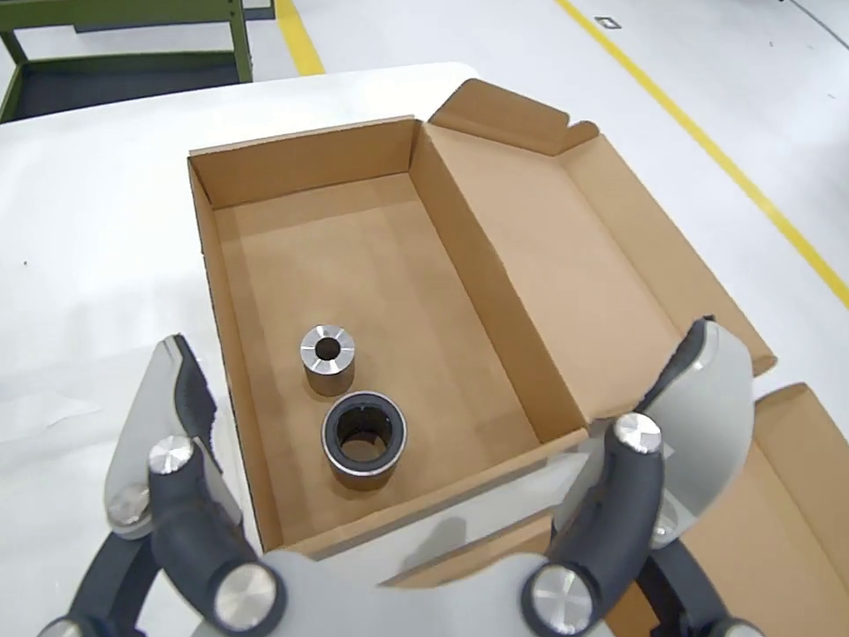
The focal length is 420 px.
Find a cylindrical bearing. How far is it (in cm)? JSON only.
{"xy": [364, 427], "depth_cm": 28.8}
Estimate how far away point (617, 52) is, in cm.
177.0
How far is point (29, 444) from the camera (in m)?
0.286
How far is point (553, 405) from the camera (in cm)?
30.2
